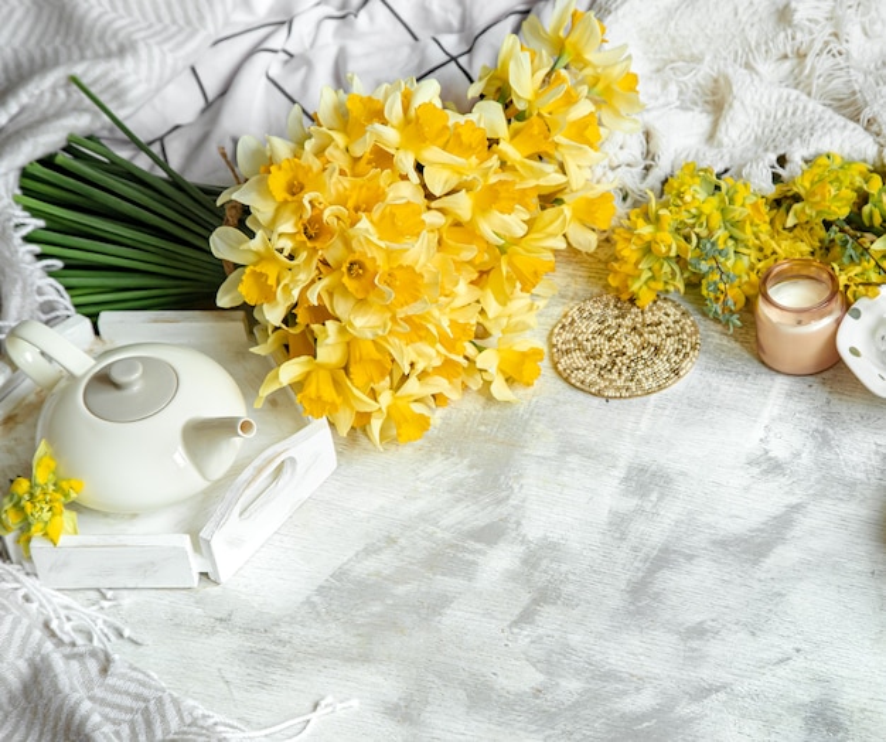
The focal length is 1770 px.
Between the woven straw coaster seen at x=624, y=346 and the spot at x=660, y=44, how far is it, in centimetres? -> 26.9 cm
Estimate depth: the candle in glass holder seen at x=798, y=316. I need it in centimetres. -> 129.7 cm
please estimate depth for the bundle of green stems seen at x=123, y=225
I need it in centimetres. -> 136.6 cm
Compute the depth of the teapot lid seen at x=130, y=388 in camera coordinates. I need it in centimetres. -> 121.3 cm
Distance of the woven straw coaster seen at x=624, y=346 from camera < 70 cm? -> Nope
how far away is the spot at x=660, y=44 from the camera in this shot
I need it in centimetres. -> 146.0 cm
